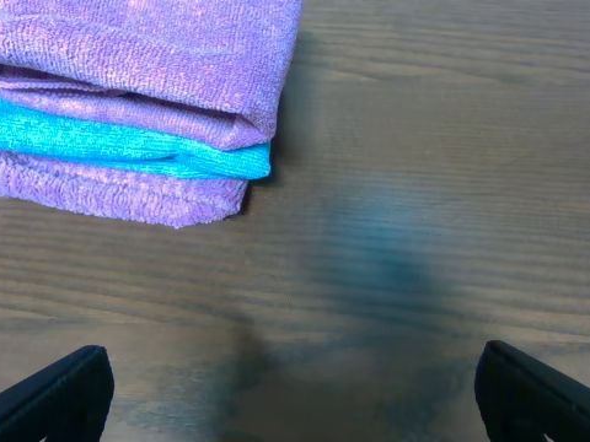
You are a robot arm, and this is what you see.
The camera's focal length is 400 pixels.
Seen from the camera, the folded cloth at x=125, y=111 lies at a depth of 18.3 centimetres.
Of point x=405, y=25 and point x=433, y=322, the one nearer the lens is point x=433, y=322.
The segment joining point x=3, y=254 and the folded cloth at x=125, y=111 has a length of 11.3 centimetres.
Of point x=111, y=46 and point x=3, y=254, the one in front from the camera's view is point x=111, y=46.
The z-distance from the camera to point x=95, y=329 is 19.3 centimetres.
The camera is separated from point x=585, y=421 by 6.1 centimetres.
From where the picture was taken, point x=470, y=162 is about 24.3 centimetres away.
